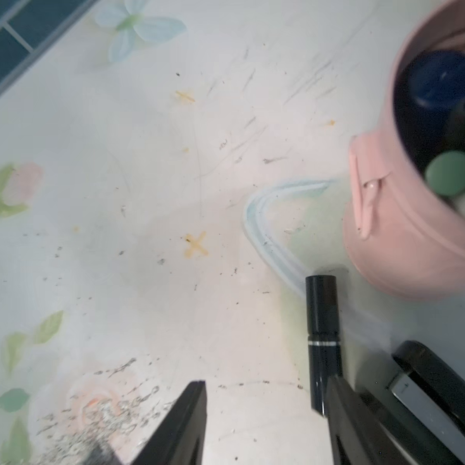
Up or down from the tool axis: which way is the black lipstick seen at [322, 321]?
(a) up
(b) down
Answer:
b
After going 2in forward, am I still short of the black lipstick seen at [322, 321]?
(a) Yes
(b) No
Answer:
a
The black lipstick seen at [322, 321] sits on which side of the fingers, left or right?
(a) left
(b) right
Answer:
b
